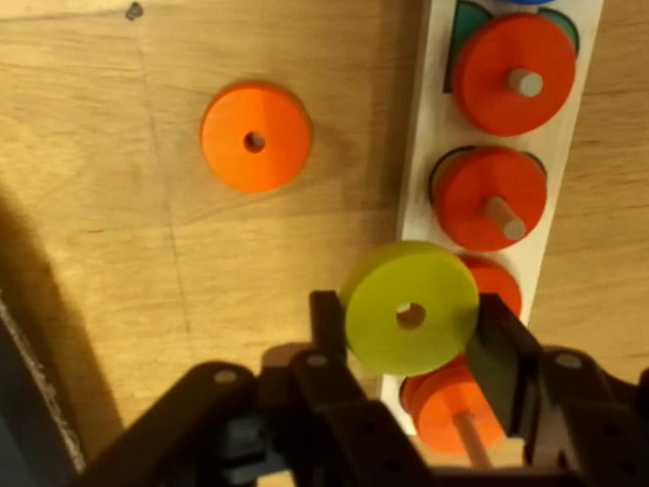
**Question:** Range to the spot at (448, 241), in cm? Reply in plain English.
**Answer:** The camera sees the spot at (448, 241) at a depth of 22.0 centimeters.

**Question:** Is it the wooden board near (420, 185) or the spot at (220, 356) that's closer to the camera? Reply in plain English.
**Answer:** Depth-wise, of the wooden board near (420, 185) and the spot at (220, 356), the nearer is the wooden board near (420, 185).

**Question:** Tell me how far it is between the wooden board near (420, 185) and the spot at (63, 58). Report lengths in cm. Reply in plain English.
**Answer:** Between the wooden board near (420, 185) and the spot at (63, 58), the distance is 12.7 centimeters.

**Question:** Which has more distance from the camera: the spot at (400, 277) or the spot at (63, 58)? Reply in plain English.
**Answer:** Of the spot at (63, 58) and the spot at (400, 277), the one with the larger depth is the spot at (63, 58).

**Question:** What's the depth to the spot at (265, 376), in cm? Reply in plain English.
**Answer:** In camera coordinates, the spot at (265, 376) has a depth of 12.8 centimeters.

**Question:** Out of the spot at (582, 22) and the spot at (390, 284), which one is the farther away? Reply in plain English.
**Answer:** Of the spot at (582, 22) and the spot at (390, 284), the camera is farther from the spot at (582, 22).

